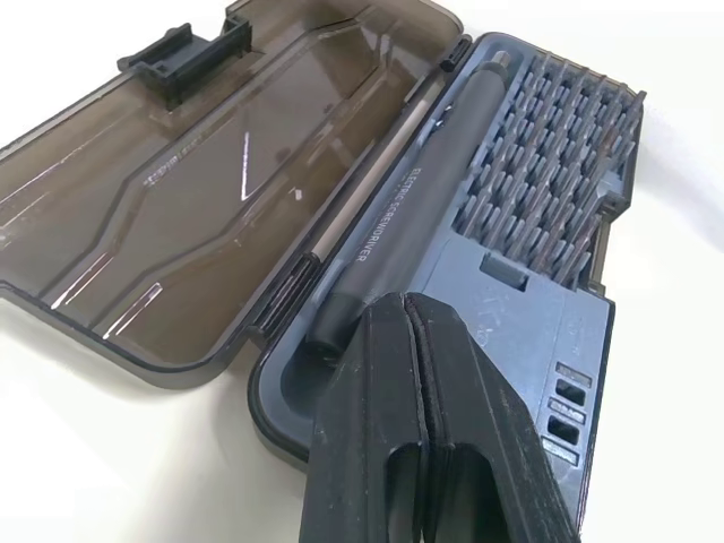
(1) Given the surface at (190, 138) and the slim dark rod at pixel (413, 208), return the one closer to the camera. Tell me briefly.
Solution: The slim dark rod at pixel (413, 208) sits closer.
(2) Is the surface at (535, 210) more than 26 cm from where the picture was taken? Answer yes or no.
Solution: No.
(3) The surface at (87, 223) — depth? [centimetres] No need to be exact. Tell me briefly.
Solution: It's about 12 cm away.
(4) How far away does the surface at (257, 257) sit from the point where this was shot? [centimetres] No need to be exact. Tell me briefly.
Solution: 13 cm from the camera.
(5) How far away from the viewer does the surface at (522, 364) sit? [centimetres] No need to be exact. Tell me briefly.
Solution: 11 cm.
(6) I'm wondering how far the slim dark rod at pixel (413, 208) is from the surface at (535, 210). [centimetres] No need to be exact. Tell me briefly.
Solution: The distance is about 4 cm.
